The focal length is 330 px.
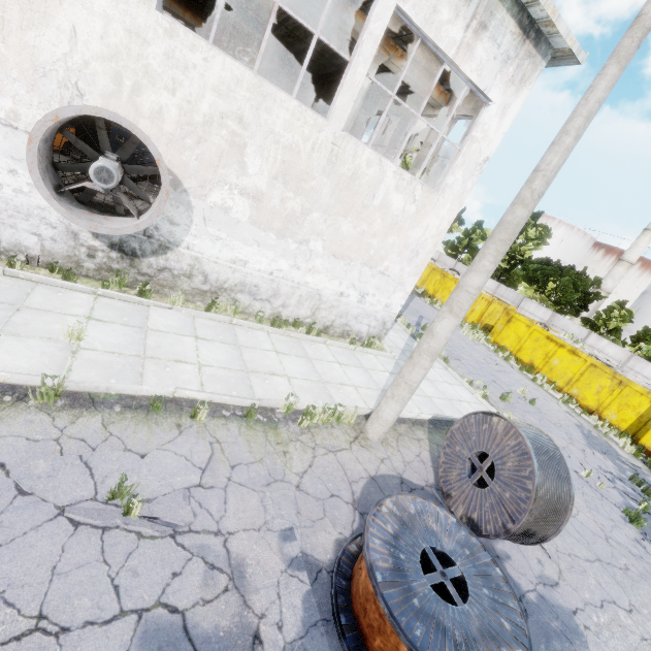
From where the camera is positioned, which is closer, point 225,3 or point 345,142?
point 345,142

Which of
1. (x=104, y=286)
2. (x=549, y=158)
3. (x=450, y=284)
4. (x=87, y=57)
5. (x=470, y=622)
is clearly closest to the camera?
(x=470, y=622)

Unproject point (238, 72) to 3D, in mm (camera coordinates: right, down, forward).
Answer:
(-1748, -5097, 6646)

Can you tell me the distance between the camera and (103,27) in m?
5.66

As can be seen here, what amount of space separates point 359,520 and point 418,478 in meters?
2.03

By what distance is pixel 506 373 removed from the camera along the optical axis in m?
17.4

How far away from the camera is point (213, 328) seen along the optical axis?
809 centimetres

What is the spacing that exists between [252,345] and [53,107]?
5.84 metres

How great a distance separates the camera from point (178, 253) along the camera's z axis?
7990mm

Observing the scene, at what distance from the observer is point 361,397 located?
840 cm

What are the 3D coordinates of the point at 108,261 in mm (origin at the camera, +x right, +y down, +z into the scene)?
(-4924, -1451, 7521)

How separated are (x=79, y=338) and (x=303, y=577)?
508 cm

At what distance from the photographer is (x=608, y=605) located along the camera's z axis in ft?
19.4

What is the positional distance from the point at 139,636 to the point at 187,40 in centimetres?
870

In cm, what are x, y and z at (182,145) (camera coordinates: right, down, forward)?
(-301, -376, 692)

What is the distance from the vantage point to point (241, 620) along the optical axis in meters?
3.37

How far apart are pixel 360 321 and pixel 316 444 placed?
5.83m

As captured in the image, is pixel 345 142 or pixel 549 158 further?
pixel 345 142

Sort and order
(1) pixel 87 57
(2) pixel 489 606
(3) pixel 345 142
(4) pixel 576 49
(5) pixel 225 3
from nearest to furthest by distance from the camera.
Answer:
(2) pixel 489 606 → (1) pixel 87 57 → (3) pixel 345 142 → (4) pixel 576 49 → (5) pixel 225 3

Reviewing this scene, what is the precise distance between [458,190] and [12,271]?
36.7 ft

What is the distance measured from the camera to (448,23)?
24.9ft

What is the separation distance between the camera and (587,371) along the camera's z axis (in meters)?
18.2

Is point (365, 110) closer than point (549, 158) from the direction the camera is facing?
No
